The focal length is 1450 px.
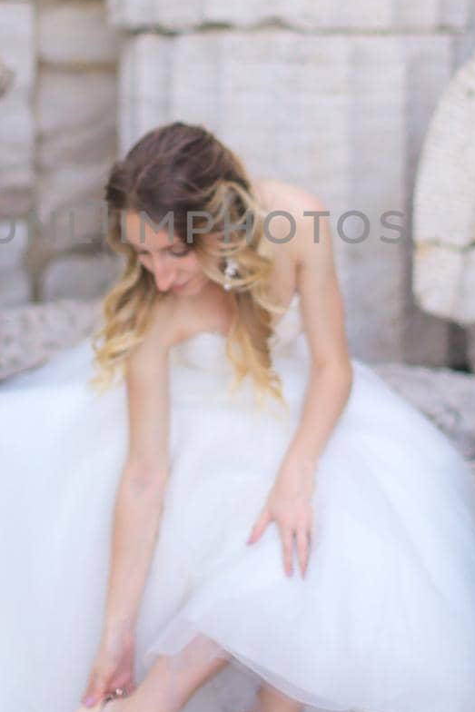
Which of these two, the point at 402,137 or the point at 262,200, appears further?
the point at 402,137

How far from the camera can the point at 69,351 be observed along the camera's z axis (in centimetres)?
298

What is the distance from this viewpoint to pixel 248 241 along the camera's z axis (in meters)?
2.28

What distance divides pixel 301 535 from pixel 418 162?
4.41ft

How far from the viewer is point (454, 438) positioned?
3.02 meters

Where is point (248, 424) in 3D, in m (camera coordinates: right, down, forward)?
(0.02, 0.11, 2.37)

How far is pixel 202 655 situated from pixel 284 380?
516 millimetres

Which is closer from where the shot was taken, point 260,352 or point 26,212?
point 260,352

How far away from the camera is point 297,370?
2.52 metres

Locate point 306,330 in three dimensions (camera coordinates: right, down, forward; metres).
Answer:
(0.12, -0.04, 2.43)

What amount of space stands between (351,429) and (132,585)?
0.44 meters

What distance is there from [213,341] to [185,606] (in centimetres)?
46

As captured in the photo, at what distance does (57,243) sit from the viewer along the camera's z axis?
12.0ft

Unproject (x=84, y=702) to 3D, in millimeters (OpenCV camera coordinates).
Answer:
(-231, 517, 2221)

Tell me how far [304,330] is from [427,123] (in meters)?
1.01

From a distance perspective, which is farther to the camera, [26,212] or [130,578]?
[26,212]

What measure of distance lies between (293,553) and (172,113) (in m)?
1.38

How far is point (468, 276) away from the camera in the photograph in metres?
3.08

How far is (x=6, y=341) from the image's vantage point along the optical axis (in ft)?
10.6

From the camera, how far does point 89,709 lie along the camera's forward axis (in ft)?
7.25

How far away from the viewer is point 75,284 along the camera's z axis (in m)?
3.68
